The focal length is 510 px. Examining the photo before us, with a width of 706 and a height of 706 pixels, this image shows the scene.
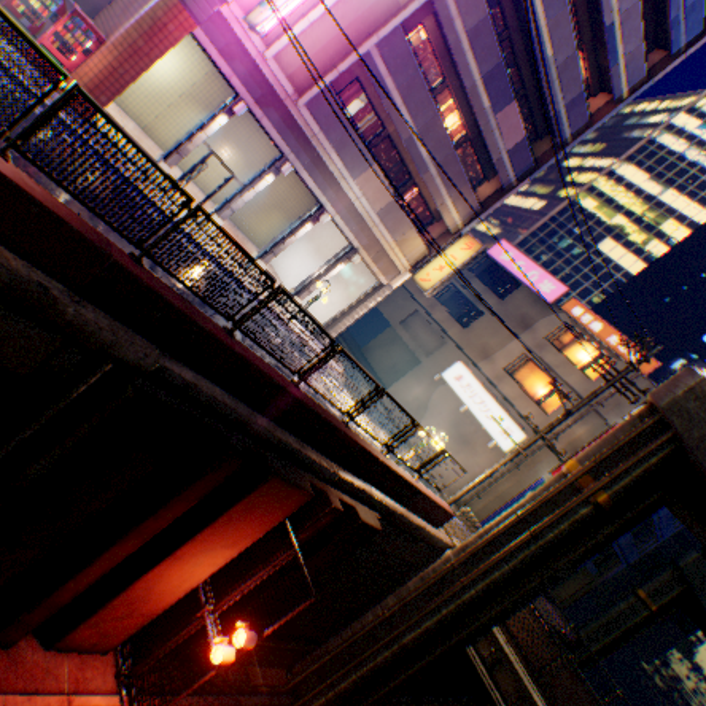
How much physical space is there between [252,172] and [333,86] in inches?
347

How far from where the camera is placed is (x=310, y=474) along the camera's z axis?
468 inches

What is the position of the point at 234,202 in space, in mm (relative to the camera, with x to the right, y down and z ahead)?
(-4496, -5685, 18351)

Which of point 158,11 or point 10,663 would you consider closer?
point 10,663

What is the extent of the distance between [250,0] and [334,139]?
546 cm

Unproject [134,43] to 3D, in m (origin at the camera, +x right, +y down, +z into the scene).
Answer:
(-6.43, -9.08, 13.51)

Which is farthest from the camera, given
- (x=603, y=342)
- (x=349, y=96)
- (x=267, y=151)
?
(x=603, y=342)

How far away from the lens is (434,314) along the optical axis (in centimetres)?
3520

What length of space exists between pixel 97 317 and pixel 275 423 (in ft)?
15.5

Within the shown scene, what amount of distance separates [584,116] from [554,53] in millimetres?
4080

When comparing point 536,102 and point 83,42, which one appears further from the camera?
point 536,102

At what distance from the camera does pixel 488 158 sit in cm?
2387

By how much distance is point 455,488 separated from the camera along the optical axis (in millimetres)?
29463

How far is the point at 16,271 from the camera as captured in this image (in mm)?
5908

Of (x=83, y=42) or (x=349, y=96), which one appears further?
(x=349, y=96)

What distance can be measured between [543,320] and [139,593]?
2690 cm

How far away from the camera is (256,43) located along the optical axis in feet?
48.3

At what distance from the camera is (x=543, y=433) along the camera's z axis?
61.4ft

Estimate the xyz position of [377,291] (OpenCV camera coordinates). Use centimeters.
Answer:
(113, -306, 2478)

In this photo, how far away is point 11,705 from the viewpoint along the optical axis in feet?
30.9

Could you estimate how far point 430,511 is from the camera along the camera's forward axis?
1718 centimetres

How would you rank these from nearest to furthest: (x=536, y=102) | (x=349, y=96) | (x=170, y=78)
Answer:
1. (x=349, y=96)
2. (x=170, y=78)
3. (x=536, y=102)

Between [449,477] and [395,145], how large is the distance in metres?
18.3
